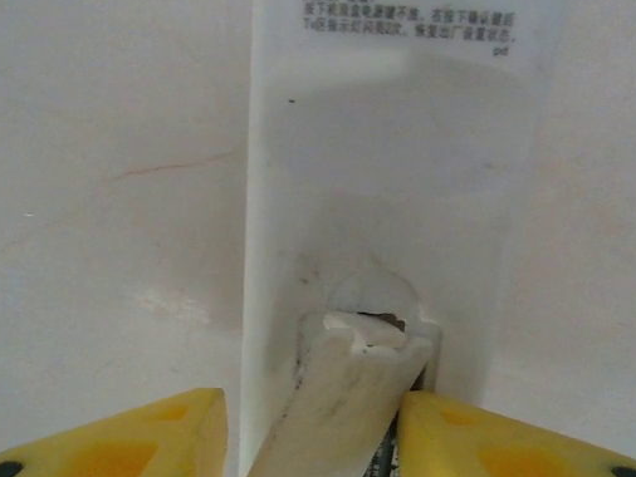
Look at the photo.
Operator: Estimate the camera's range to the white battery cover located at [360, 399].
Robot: About 0.086 m.
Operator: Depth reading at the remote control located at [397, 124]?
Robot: About 0.078 m.
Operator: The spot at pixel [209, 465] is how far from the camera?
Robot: About 0.081 m.
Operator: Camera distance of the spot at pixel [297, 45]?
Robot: About 0.076 m.
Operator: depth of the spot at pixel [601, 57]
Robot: About 0.089 m.
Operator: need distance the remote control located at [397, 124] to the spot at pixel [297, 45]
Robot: About 0.020 m.
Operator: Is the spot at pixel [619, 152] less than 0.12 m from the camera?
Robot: Yes.
